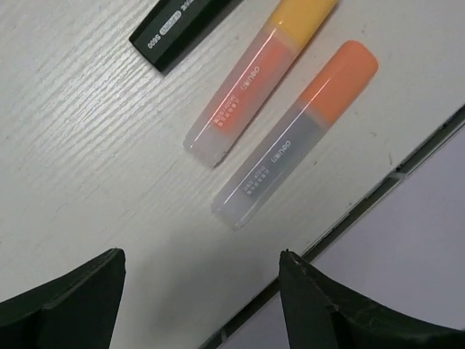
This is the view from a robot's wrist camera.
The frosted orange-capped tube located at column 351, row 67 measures 23 mm across.
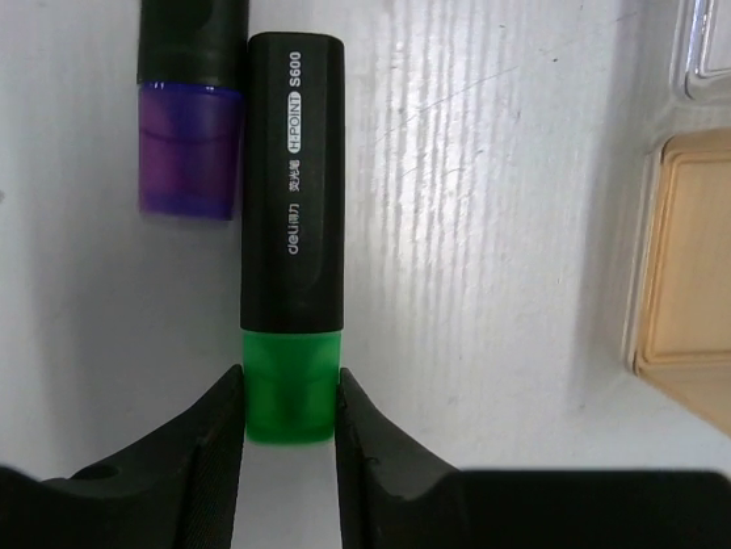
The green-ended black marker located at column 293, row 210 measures 25 mm across.
